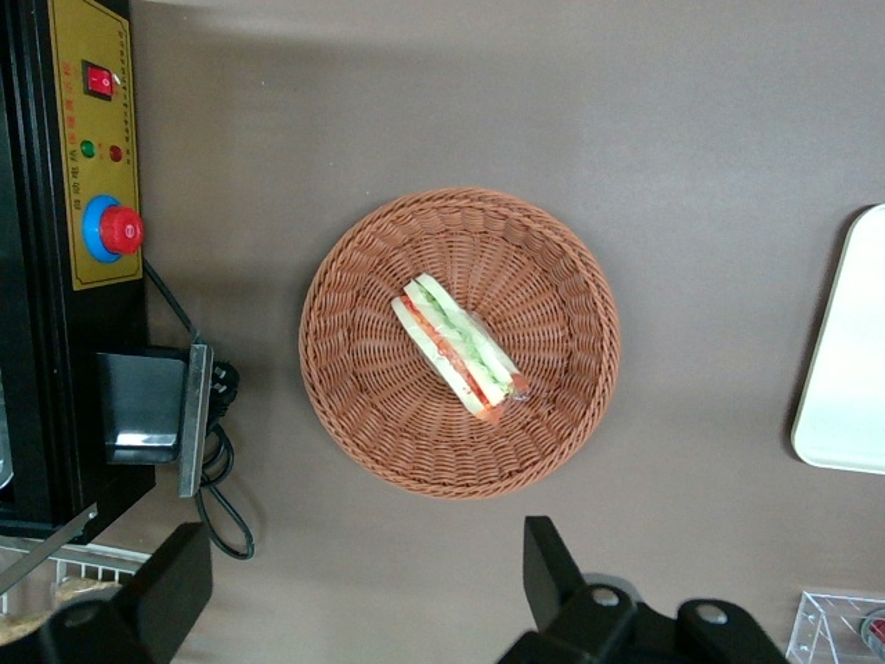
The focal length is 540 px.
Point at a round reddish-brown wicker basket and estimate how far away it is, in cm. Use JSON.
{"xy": [346, 415], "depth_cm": 52.7}
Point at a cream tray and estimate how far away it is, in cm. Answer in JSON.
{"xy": [852, 360], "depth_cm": 52.7}
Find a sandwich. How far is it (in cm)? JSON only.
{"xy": [461, 349], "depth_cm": 44.7}
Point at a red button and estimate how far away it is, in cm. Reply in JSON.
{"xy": [122, 230], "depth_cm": 45.8}
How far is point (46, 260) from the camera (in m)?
0.410
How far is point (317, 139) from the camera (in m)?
0.506
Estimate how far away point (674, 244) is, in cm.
51.3
